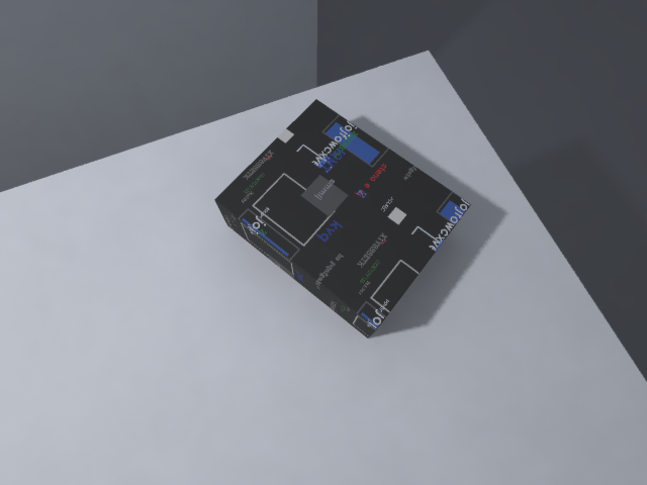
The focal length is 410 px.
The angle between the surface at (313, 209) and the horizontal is 0 deg.
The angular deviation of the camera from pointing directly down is 20 deg.
